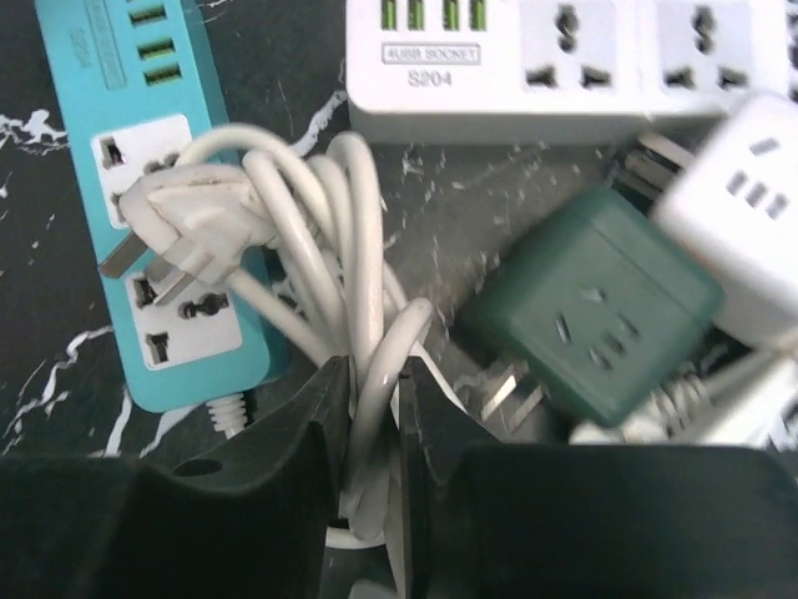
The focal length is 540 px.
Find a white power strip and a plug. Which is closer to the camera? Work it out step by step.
White power strip: at (478, 71), depth ≈ 18.8 cm
Plug: at (599, 302), depth ≈ 15.8 cm
Compare the depths: 15.8 < 18.8
Closer to the camera: plug
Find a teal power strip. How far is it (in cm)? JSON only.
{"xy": [129, 53], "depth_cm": 18.4}
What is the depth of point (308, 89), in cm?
21.6
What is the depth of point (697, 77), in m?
0.19
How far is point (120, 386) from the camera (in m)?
0.21
